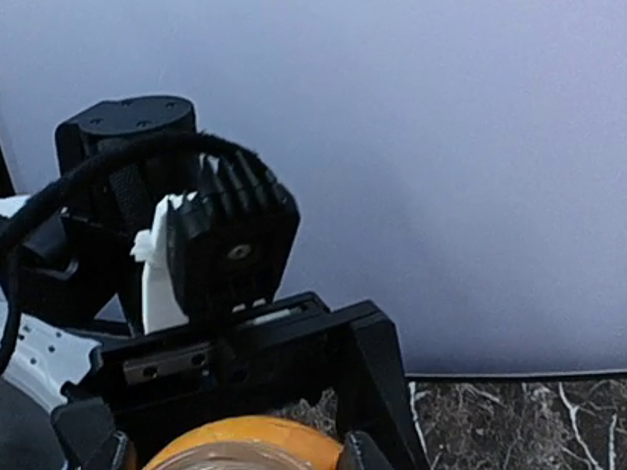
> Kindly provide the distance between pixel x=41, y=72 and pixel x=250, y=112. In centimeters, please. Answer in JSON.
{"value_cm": 23}
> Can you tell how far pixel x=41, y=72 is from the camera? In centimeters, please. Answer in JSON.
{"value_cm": 47}
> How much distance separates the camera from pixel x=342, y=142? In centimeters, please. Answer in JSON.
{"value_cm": 46}
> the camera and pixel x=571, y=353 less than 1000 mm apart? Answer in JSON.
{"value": true}
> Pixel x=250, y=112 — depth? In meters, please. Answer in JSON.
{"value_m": 0.46}
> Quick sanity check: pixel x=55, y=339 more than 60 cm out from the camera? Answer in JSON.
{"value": false}
